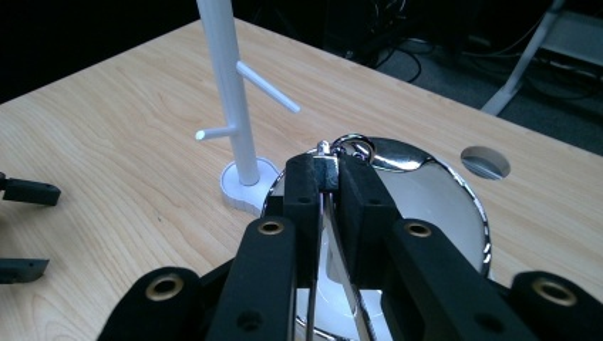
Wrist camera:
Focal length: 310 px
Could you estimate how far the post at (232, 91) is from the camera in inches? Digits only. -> 8.8
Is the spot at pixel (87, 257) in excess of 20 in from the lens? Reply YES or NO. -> NO.
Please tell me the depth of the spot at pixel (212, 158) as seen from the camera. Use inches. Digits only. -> 13.6
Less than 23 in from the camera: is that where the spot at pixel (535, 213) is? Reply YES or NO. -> YES.
